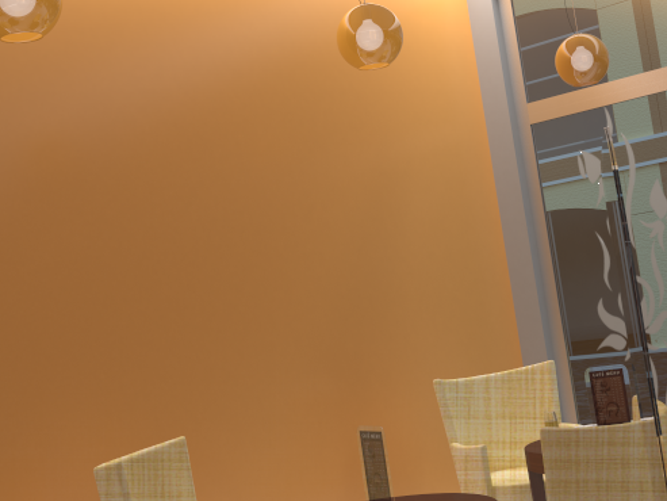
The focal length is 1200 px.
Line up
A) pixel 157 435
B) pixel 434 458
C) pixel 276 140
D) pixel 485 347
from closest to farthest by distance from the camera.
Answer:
pixel 157 435
pixel 276 140
pixel 434 458
pixel 485 347

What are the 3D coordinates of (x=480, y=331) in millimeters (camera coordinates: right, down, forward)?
(953, 518, 7773)

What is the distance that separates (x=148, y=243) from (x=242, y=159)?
0.82 meters

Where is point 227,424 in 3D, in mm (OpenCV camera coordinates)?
(-534, 879, 6125)

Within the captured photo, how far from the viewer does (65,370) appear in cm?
548

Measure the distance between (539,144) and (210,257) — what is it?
278 centimetres

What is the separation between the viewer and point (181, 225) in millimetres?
6083

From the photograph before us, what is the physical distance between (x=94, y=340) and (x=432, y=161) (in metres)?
2.86

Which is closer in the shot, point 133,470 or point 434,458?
point 133,470

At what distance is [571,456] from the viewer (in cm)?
361

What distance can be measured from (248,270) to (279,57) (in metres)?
1.27

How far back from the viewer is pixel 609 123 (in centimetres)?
759

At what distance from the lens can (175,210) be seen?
607 centimetres

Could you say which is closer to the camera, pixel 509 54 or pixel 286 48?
pixel 286 48

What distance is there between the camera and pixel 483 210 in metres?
7.98

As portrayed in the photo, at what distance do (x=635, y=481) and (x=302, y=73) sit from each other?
3.80 m

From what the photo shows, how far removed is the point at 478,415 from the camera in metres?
6.66

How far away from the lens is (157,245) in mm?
5953

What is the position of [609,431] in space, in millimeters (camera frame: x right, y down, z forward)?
(833, 544, 3637)

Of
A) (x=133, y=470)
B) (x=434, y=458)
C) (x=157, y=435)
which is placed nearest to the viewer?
(x=133, y=470)

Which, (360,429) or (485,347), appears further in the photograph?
(485,347)

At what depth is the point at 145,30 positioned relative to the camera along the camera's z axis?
6082 mm

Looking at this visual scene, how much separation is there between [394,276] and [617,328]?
5.06ft
